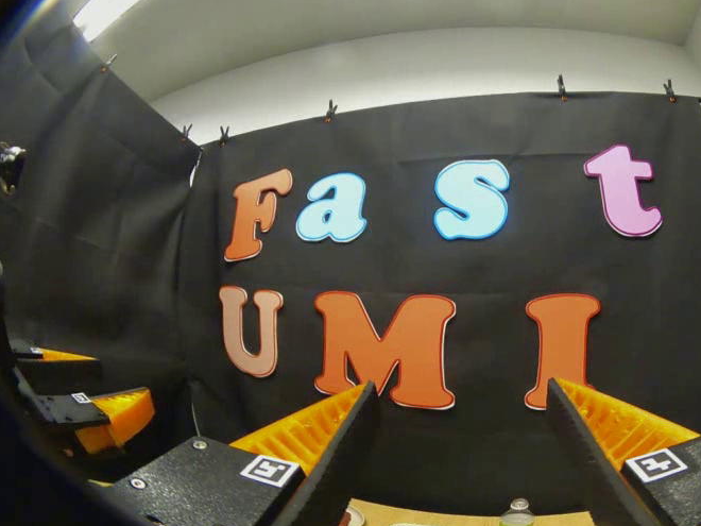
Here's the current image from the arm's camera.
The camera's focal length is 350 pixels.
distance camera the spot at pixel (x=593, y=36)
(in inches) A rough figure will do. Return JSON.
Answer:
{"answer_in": 58}
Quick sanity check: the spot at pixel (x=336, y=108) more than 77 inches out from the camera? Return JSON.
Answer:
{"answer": false}
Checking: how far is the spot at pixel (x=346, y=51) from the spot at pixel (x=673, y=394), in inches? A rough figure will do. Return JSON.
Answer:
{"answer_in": 115}
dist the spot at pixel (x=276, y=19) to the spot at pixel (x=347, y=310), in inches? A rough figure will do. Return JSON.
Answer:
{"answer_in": 102}
